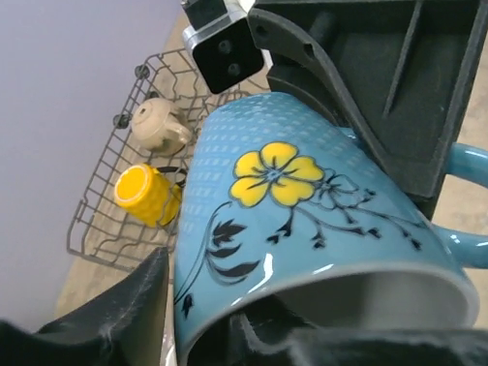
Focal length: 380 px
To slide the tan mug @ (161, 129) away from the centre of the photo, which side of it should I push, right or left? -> right
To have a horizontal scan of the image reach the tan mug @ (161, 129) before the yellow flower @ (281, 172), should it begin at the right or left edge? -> left
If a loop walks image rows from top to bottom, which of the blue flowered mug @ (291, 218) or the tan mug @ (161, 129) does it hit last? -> the blue flowered mug
